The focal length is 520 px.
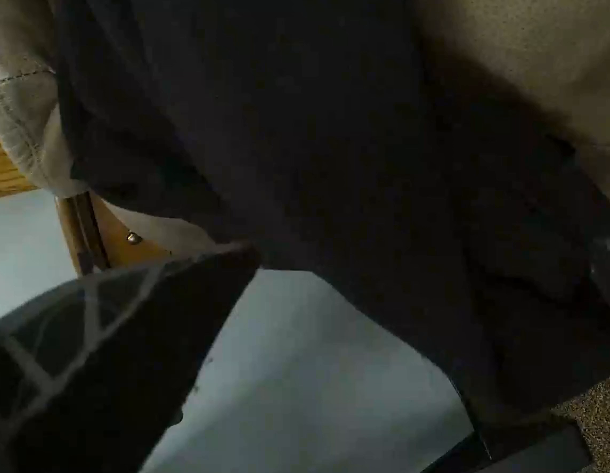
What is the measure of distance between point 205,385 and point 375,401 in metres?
0.357

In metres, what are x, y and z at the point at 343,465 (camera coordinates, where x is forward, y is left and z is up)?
(1.138, -0.073, -0.476)

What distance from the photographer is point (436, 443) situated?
1177mm

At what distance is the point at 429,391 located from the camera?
47.64 inches

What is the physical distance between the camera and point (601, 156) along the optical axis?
0.194 meters

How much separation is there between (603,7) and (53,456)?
0.143 m

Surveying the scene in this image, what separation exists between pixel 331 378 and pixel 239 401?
19.4 cm

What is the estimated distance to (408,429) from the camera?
3.860 ft

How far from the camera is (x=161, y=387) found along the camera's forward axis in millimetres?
97

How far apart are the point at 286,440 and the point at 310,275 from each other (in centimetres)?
34.4

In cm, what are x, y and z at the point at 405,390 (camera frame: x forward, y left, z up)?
(120.4, -21.7, -34.8)

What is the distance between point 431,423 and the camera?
1.187 metres

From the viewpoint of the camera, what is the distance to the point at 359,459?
1145 millimetres

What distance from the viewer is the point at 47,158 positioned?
39.4 centimetres

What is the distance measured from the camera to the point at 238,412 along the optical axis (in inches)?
44.79

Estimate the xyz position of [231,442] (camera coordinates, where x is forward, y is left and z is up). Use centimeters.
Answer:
(112.0, 14.9, -40.8)

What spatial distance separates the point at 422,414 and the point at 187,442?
1.608ft
